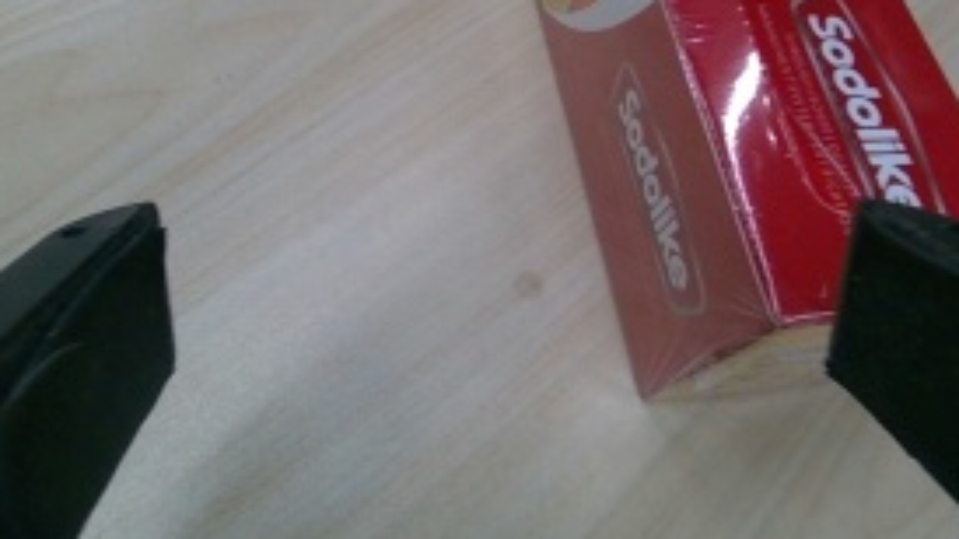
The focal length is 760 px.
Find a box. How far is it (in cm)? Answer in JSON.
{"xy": [764, 106], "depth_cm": 12.9}
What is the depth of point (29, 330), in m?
0.066
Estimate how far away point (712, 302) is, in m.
0.128
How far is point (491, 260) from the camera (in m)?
0.166
